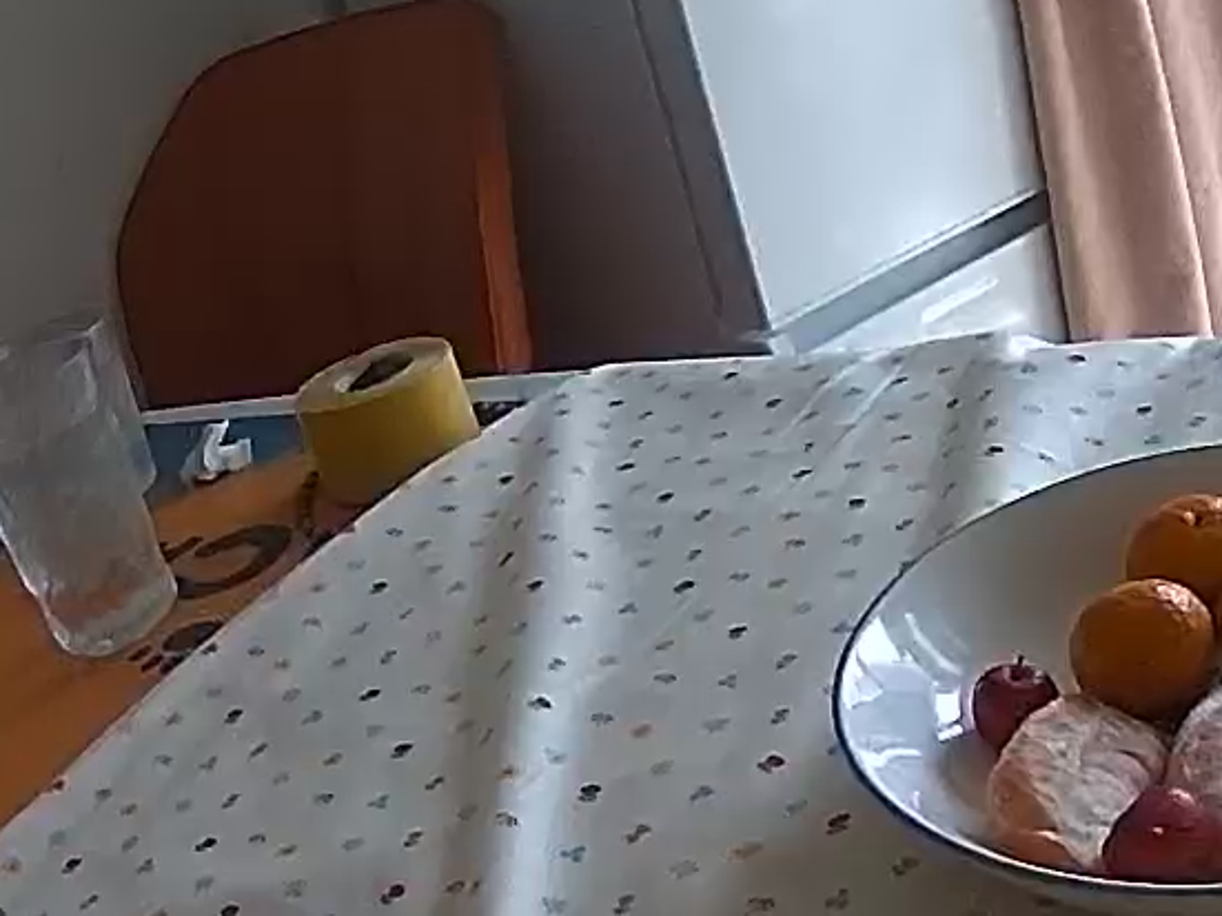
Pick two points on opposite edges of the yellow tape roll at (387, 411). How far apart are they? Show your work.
Actual size ≈ 7.7 cm
Opposite edges: (311, 454), (461, 378)
Size in pixels = √((461 - 311)² + (454 - 378)²) = 168 px
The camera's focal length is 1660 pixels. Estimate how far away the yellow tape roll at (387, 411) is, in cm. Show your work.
Distance = focal length · actual size / size in pixels = 1660 · 7.7 / 168 = 76.1 cm
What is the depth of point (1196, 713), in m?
0.412
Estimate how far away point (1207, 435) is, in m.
0.590
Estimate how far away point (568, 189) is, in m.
1.297
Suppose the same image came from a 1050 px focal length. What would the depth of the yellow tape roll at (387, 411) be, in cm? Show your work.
Distance = focal length · actual size / size in pixels = 1050 · 7.7 / 168 = 48.1 cm
